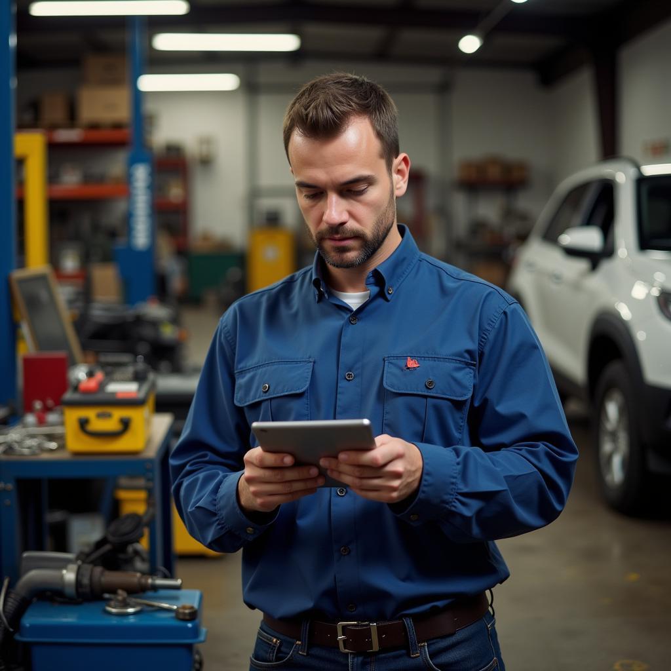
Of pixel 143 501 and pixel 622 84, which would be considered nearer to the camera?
pixel 143 501

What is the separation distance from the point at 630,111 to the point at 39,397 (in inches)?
405

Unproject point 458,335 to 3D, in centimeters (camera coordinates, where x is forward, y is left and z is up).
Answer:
(147, -20, 0)

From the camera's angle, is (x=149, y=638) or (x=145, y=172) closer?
(x=149, y=638)

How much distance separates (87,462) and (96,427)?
4.1 inches

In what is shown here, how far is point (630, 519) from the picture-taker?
4398 millimetres

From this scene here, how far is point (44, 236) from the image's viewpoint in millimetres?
4617

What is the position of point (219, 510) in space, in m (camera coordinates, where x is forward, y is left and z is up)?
(1.47, 0.19, -0.29)

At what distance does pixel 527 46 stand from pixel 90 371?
43.1 feet

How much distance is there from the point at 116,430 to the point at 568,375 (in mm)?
3129

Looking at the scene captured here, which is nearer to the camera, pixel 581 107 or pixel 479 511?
pixel 479 511

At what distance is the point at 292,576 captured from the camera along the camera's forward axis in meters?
1.48

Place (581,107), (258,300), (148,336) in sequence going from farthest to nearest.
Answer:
(581,107) > (148,336) > (258,300)

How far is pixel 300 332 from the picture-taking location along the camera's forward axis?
1.55 metres

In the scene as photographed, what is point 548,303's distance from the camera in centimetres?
532

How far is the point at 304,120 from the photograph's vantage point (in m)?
1.47

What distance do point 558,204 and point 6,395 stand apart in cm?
353

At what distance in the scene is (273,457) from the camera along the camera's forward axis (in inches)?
51.4

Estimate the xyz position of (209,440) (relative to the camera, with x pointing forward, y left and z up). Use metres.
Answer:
(1.59, 0.22, -0.19)

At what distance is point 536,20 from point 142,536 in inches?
411

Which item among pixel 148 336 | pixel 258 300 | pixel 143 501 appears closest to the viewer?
pixel 258 300

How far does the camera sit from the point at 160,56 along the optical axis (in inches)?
613

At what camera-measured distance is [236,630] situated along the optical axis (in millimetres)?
3248
